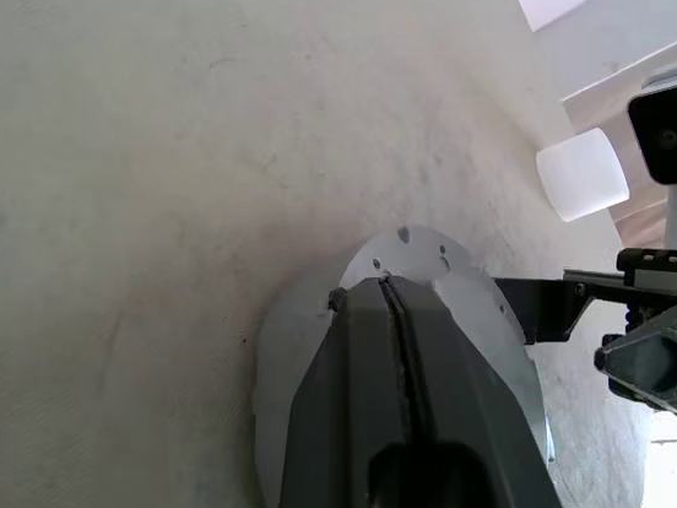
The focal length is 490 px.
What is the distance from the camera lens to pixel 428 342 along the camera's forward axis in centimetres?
7.0

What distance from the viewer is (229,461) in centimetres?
9.6

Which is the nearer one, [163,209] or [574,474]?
[163,209]

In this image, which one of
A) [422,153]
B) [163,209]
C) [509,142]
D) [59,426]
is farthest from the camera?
[509,142]

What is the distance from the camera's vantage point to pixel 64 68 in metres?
0.097

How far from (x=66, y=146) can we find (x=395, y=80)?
163mm

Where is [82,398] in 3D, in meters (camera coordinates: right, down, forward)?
(-0.044, 0.025, 0.082)

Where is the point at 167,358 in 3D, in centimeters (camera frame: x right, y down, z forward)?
(-3.4, 2.1, 9.5)

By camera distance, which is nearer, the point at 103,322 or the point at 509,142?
the point at 103,322

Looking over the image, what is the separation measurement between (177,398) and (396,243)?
0.216ft

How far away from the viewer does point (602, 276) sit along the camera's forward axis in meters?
0.204

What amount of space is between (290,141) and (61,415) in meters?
0.097

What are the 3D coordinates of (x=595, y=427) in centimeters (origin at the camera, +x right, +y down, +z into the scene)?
(14.9, 10.1, 28.4)

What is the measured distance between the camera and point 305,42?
0.173 m

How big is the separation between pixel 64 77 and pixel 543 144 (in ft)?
1.324

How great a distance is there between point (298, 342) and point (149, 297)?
0.032 meters

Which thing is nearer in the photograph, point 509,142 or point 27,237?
point 27,237

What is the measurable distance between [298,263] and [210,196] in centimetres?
3.0

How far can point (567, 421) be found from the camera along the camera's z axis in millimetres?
250

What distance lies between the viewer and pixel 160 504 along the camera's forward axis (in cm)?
8.5

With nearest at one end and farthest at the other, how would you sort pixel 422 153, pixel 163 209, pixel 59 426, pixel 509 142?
pixel 59 426 → pixel 163 209 → pixel 422 153 → pixel 509 142

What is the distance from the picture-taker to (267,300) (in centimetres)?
11.9

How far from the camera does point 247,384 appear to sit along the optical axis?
0.107 m
